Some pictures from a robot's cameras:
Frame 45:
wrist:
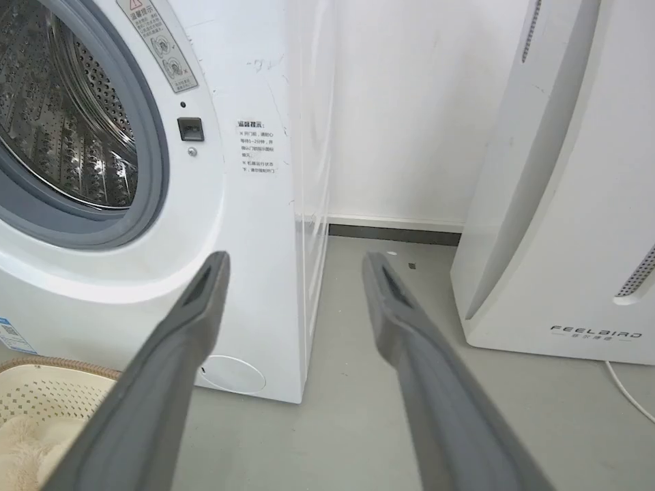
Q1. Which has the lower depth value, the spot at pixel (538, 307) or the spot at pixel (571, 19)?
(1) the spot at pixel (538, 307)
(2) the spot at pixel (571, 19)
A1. 2

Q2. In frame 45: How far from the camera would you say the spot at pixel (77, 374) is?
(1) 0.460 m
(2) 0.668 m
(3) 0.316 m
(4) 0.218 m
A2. 1

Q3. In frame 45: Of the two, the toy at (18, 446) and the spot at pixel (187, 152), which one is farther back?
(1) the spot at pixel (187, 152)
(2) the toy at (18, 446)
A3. 2

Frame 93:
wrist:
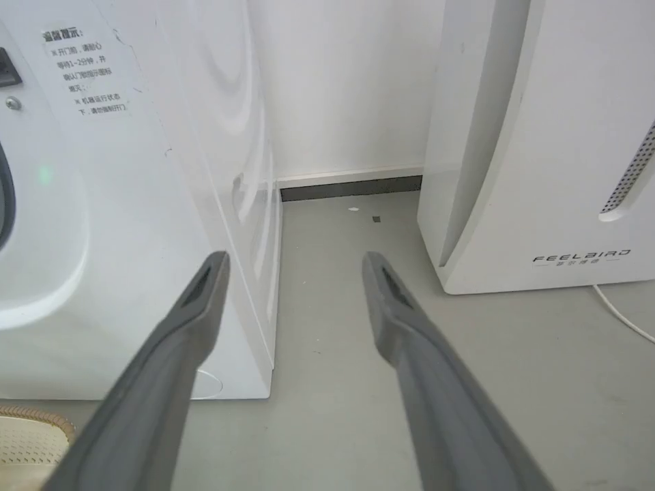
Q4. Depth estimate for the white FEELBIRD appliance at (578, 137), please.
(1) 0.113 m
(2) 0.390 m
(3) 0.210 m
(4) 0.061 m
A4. 2

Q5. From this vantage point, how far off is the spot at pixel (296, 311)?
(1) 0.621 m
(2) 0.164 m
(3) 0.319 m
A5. 1

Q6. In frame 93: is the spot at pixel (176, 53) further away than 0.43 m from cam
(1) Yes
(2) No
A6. 2

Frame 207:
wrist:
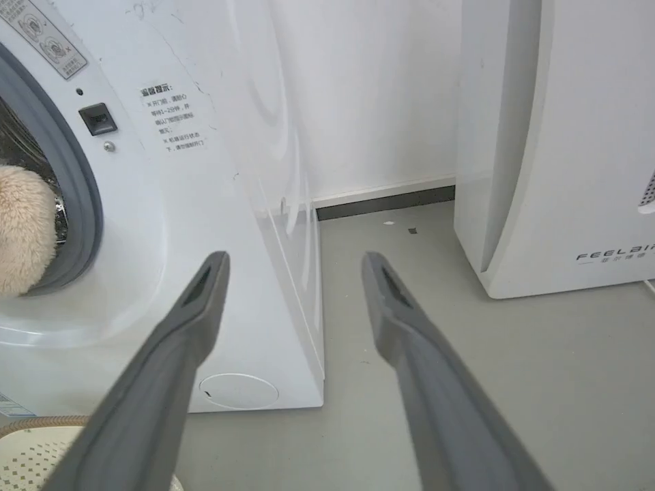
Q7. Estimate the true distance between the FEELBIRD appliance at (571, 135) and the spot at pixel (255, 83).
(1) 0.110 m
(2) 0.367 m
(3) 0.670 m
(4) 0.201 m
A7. 2

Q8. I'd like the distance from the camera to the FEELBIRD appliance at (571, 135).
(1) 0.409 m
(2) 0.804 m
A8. 1

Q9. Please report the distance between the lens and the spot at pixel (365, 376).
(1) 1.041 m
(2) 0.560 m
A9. 2

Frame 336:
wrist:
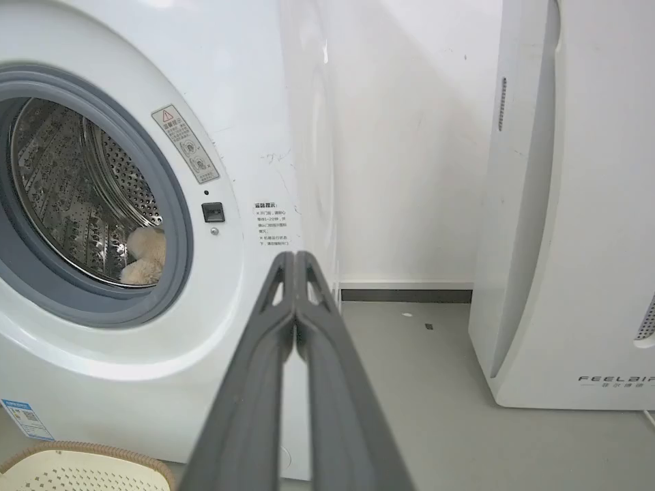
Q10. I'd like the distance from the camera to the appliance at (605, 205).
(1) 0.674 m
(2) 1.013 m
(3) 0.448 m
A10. 3

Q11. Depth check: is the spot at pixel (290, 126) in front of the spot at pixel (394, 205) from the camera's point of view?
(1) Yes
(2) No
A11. 1

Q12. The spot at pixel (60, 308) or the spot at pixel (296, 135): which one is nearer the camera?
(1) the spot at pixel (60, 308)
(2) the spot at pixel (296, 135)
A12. 2

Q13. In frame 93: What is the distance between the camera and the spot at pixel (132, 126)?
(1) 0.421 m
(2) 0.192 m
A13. 2

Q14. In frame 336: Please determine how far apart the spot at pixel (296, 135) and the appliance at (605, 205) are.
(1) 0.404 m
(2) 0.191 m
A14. 1

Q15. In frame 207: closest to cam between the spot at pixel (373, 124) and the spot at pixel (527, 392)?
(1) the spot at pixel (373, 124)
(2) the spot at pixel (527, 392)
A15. 2

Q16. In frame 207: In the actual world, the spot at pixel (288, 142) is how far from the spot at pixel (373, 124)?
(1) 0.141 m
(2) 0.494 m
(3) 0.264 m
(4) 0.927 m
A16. 3

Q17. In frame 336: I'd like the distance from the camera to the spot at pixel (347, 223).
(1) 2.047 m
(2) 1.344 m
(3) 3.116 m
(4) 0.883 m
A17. 4

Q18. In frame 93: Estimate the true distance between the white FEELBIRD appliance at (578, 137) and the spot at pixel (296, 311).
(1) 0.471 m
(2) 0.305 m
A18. 1

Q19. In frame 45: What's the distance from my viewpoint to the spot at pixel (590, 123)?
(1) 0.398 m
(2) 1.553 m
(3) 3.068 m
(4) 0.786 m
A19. 1

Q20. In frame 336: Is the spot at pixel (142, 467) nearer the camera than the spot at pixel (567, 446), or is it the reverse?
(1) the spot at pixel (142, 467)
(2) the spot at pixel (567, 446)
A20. 1

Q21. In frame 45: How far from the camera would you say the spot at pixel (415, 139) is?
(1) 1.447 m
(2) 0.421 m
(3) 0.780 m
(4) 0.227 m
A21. 3

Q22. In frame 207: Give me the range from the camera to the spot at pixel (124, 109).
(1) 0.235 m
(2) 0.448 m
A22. 1

